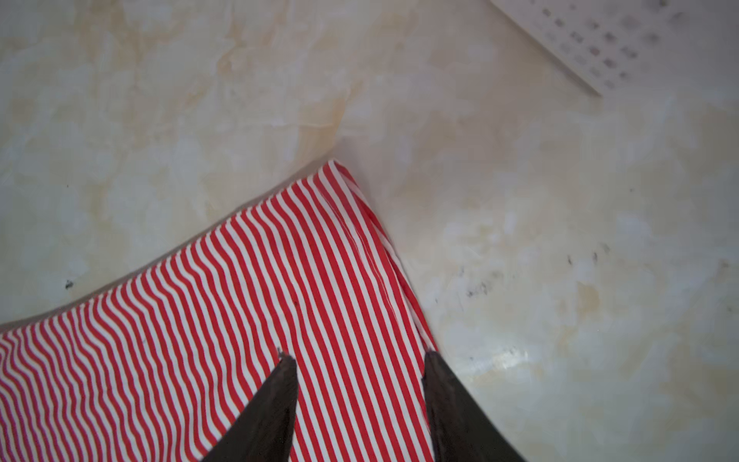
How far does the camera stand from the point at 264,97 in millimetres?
196

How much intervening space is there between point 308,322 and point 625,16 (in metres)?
0.282

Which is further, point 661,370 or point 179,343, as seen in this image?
point 179,343

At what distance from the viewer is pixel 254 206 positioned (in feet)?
0.642

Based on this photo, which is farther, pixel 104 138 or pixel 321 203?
pixel 104 138

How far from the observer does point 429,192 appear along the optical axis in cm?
18.0

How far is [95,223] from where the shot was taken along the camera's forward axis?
0.702ft

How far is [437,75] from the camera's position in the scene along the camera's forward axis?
17.9 centimetres

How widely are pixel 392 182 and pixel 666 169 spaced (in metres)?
0.170

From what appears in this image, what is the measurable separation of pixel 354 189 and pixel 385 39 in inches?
4.05

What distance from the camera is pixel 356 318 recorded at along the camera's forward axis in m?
0.186

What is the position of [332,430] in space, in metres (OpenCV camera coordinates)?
(-0.020, 0.141, 0.187)

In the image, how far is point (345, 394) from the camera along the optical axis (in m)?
0.186

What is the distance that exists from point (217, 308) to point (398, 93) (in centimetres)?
20.1

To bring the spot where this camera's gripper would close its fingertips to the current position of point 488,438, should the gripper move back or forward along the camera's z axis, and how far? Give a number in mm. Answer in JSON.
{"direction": "back", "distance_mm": 36}

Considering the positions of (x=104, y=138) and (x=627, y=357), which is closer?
(x=627, y=357)

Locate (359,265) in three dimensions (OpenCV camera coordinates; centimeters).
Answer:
(-0.1, 3.0, 18.5)

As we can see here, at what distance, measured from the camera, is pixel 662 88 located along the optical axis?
0.161m

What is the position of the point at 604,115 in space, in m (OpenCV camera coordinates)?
(0.157, -0.063, 0.166)

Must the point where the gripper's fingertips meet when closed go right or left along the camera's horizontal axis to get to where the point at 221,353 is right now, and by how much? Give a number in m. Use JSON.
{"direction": "left", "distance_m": 0.105}

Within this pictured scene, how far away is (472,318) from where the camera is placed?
175 mm

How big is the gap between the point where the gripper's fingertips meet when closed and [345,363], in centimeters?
10.3

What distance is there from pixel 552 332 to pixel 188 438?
0.899ft

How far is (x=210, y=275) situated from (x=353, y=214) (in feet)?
0.392

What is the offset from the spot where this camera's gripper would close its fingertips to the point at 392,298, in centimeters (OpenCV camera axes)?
(2.4, 0.1, 8.8)
